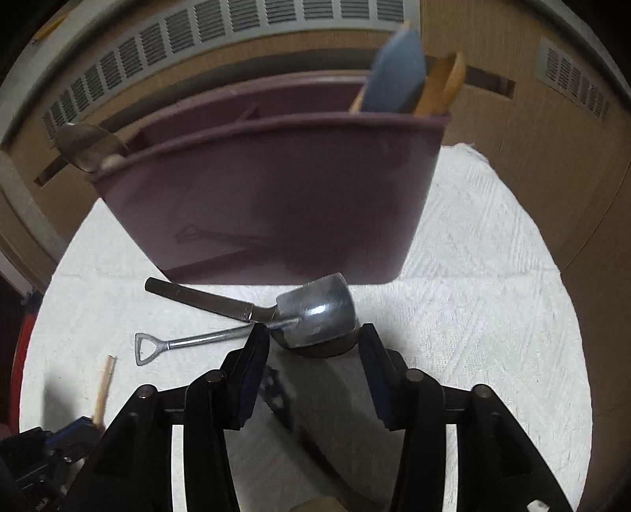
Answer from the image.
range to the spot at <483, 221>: 17 centimetres
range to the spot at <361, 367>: 12 centimetres
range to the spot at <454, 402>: 6 centimetres
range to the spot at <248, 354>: 9 centimetres
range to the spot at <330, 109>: 13 centimetres
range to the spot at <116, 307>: 15 centimetres
